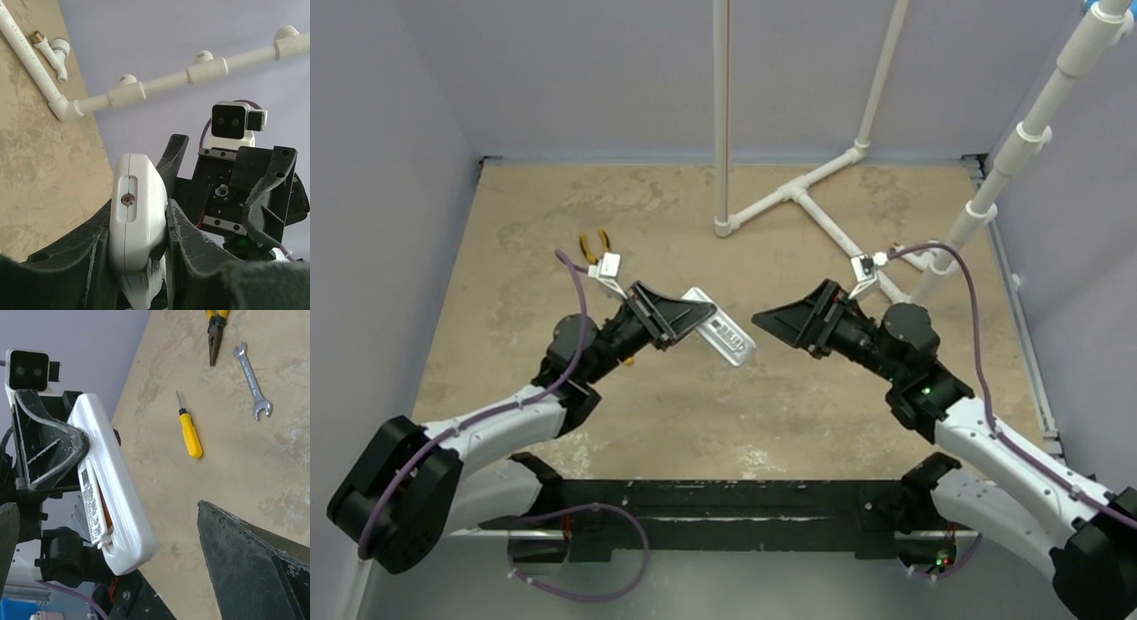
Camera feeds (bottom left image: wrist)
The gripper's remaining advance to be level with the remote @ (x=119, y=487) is 3.6 cm.
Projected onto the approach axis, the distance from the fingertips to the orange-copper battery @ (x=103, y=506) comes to 3.1 cm.
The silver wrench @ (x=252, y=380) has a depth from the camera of 39.5 cm.
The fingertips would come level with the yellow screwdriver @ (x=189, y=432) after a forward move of 26.0 cm.
